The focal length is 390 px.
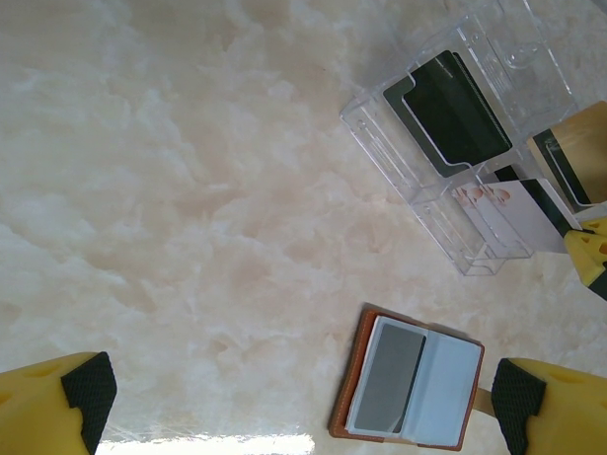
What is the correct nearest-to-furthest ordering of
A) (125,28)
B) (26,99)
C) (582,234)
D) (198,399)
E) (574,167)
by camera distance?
(26,99) < (125,28) < (198,399) < (582,234) < (574,167)

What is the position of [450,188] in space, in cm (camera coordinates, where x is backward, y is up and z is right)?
(-32.2, 3.3, 12.2)

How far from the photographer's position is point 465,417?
14.35 inches

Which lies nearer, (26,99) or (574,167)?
(26,99)

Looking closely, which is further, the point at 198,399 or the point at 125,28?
the point at 198,399

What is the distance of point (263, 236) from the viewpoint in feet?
0.903

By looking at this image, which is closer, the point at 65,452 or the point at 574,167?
the point at 65,452

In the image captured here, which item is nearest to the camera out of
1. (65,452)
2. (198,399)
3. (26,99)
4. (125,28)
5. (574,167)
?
(65,452)

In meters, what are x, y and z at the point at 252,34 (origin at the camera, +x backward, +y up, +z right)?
(-0.270, 0.134, -0.036)

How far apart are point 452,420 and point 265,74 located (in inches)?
13.43

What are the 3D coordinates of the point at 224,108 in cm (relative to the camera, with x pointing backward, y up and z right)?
(-26.1, 8.0, -5.3)

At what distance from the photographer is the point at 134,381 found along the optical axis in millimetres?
236

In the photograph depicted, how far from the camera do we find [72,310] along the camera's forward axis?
0.723 feet

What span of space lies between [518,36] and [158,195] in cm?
38.7

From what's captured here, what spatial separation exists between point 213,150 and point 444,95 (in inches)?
6.55

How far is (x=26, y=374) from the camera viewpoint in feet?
0.250

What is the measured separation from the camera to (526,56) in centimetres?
35.5

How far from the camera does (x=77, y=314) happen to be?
222mm

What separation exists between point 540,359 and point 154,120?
18.24 inches

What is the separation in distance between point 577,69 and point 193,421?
0.549 meters

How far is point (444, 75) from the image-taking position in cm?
26.8

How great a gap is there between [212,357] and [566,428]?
8.85 inches

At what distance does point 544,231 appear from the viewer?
1.006ft
